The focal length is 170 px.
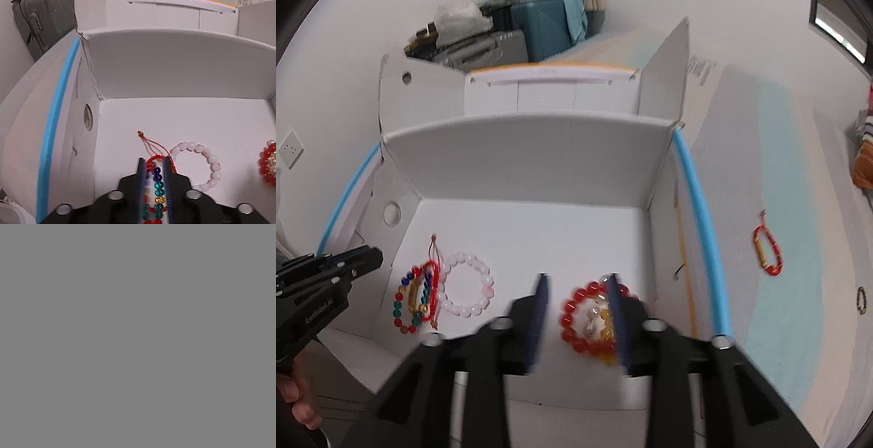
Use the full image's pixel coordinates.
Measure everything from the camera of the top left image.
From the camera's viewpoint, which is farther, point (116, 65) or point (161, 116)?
point (161, 116)

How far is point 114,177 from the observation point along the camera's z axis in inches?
8.00

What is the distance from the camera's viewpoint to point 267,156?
0.20 metres

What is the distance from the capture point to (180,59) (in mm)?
205

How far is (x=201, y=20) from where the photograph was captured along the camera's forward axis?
14.24 inches

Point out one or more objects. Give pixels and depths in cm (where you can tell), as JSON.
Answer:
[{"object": "open white cardboard box", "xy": [181, 75], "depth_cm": 22.8}, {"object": "red cord bracelet", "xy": [154, 158]}, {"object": "multicolour bead bracelet", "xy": [157, 190]}, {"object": "pale pink bead bracelet", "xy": [209, 162]}]

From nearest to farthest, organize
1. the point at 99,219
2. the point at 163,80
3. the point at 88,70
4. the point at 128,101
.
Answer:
the point at 99,219 < the point at 88,70 < the point at 163,80 < the point at 128,101

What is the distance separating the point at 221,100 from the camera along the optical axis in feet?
0.87

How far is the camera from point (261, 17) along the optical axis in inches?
10.26

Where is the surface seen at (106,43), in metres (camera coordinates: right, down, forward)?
(-0.037, -0.079, 0.182)

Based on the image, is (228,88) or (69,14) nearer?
(228,88)

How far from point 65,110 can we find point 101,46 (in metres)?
0.09

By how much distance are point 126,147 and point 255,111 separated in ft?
0.77

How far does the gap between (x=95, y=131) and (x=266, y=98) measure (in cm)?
32.0

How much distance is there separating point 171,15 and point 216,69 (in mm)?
227

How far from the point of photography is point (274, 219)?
149 millimetres

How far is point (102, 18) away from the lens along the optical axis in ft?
0.98

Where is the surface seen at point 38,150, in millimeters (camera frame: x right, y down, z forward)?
(-155, 56, 223)
